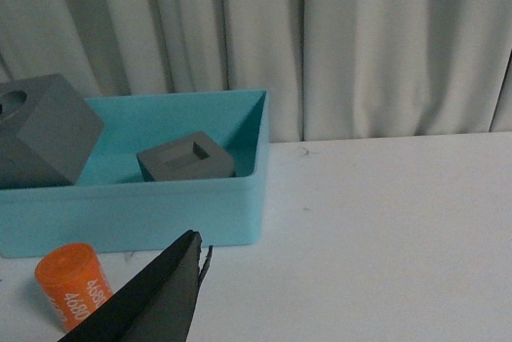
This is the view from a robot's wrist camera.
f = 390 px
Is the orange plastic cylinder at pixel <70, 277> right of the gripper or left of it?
Left
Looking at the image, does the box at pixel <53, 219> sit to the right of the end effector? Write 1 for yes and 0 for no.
0
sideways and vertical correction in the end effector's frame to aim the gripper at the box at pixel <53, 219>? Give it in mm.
Left by 288 mm, down by 207 mm
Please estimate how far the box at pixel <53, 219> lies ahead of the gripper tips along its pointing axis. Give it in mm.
244 mm
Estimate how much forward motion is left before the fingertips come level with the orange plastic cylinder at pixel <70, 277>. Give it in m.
0.146 m
